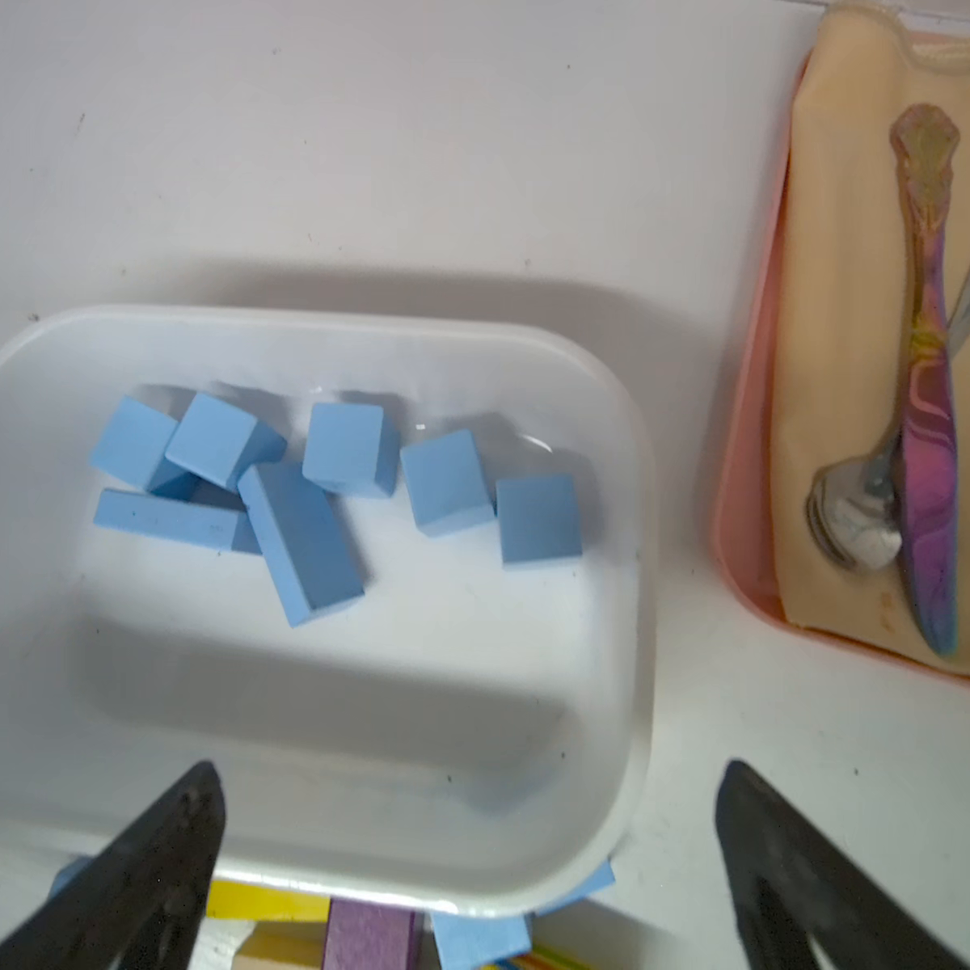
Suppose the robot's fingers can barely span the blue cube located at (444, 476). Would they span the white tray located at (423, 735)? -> No
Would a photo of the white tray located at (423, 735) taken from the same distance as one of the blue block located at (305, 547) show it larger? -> Yes
